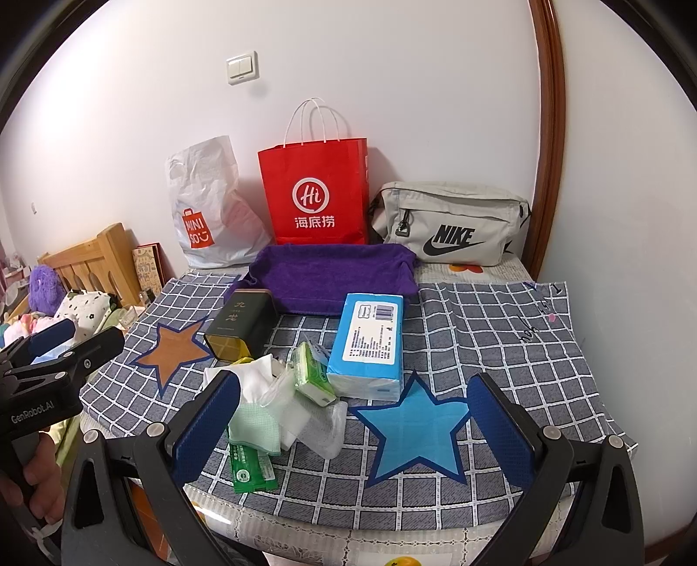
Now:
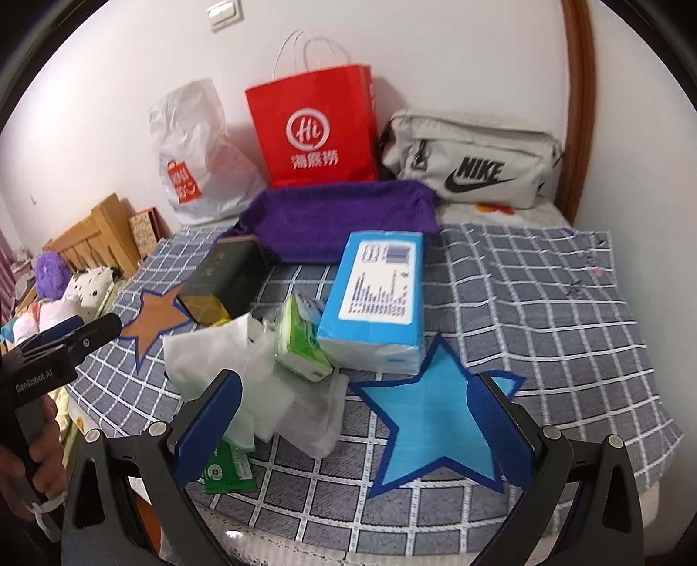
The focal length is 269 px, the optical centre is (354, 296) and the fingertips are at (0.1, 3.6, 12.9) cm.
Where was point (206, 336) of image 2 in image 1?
[239, 371]
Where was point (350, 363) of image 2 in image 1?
[349, 393]
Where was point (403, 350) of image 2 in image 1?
[389, 382]
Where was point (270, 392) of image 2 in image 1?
[291, 413]
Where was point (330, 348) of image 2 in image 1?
[336, 382]
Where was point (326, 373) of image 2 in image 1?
[331, 400]
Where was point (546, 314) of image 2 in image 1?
[500, 355]
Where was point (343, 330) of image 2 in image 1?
[346, 368]
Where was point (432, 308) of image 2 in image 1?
[409, 353]
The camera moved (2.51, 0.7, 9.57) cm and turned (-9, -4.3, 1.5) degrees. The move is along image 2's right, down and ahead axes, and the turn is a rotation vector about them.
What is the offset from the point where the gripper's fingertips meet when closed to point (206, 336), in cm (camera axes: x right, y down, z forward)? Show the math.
Match in image 1: (239, 371)
Lens distortion: too large to triangulate
Estimated depth ≈ 22.8 cm
Right of the camera ≈ -14.2 cm
Down from the camera ≈ 3.9 cm
From the fingertips = (right, down, depth) − fingertips = (-14.2, 3.9, 22.8) − (0.1, 3.6, 12.9) = (-14.3, 0.3, 9.9) cm
Would closing now pinch that exact spot? no
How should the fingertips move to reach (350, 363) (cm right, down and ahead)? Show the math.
Match in image 1: (349, 393)
Lens distortion: small
Without the rotation = (349, 393) rotated by (9, 4.3, -1.5) degrees = (371, 347)
Parallax in x = 371 − 350 = 21 px
Pixels from centre = 371 − 354 = 17 px
Depth = (focal length × move right − pixels from centre × move ahead) ÷ parallax = (269 × 2.51 − 17 × 9.57) ÷ 21 = (675.19 − 162.69) ÷ 21 = 512.5 ÷ 21 = 24.4 cm
Right of the camera = (x − centre x) × depth ÷ focal length = (350 − 354) × 24.4 ÷ 269 = -0.4 cm
Down from the camera = (y − centre y) × depth ÷ focal length = (363 − 296) × 24.4 ÷ 269 = 6.1 cm
From the fingertips = (right, down, depth) − fingertips = (-0.4, 6.1, 24.4) − (0.1, 3.6, 12.9) = (-0.5, 2.5, 11.5) cm
Would closing now pinch that exact spot? no
